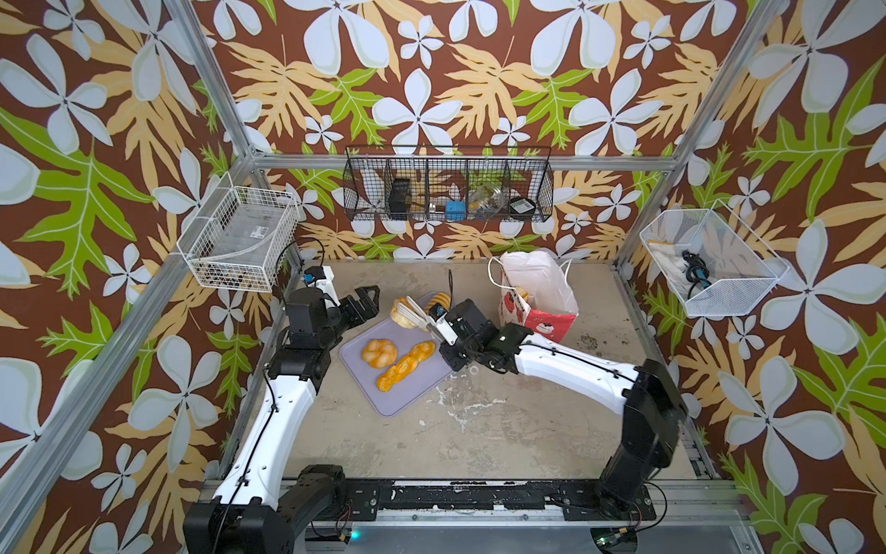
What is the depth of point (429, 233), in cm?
119.3
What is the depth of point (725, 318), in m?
0.803
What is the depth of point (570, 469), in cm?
80.2
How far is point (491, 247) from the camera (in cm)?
123.6
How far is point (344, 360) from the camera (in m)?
0.968
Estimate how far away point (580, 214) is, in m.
1.130
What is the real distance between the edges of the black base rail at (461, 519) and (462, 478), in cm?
7.9
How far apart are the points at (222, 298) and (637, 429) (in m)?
0.919
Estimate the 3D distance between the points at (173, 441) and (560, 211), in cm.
117.8
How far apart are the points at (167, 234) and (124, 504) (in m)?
0.488
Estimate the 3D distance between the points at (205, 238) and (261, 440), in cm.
50.9
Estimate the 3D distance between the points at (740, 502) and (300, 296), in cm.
104.1
